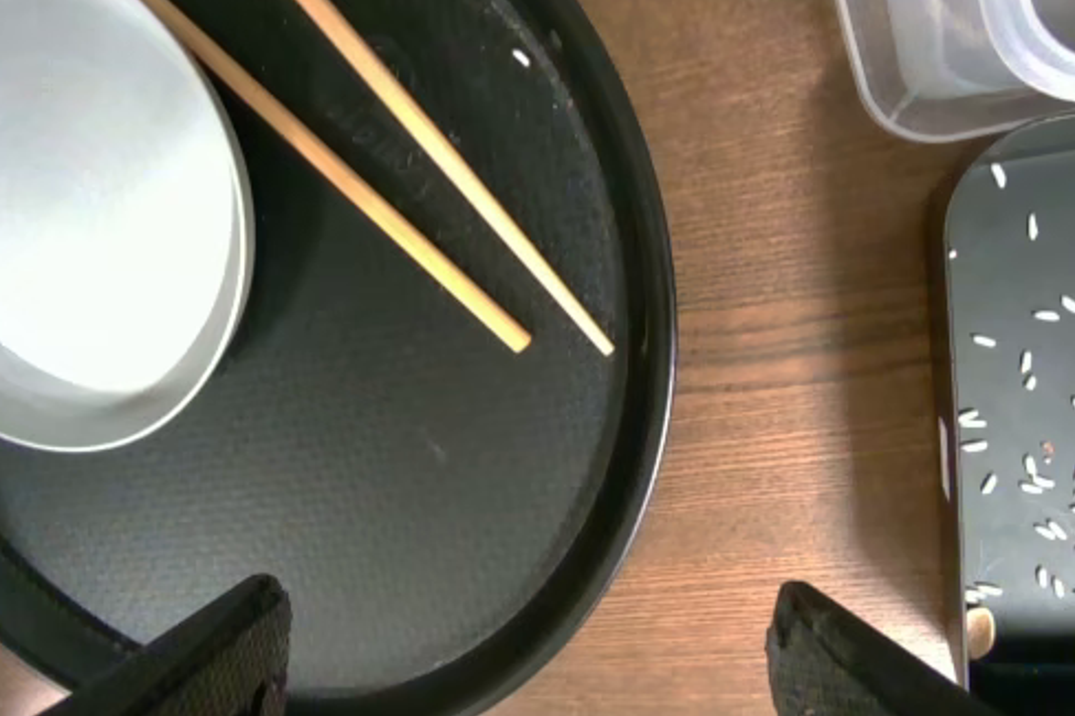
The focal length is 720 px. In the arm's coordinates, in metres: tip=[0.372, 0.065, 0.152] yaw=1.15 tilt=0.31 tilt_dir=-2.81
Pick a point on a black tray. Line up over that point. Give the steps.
Black tray: pixel (410, 468)
Going straight down, the gripper lands at: (625, 371)
Gap right in the image ≈ -0.081 m
Gap up in the image ≈ -0.043 m
Image right, in the arm's axes = (cos(yaw), sin(yaw)) = (cos(1.15), sin(1.15)) = (0.408, 0.913)
Image up, in the arm's axes = (-sin(yaw), cos(yaw)) = (-0.913, 0.408)
Move = gap right × image right + gap up × image up = -0.081 × (0.408, 0.913) + (-0.043) × (-0.913, 0.408) = (0.006, -0.091) m
Goal = tip + move = (0.372, 0.065) + (0.006, -0.091) = (0.378, -0.026) m
Distance to move = √(0.006² + (-0.091)²) = 0.091 m
Lined up before the move (within 0.02 m)? 0.091 ≥ 0.02, so no
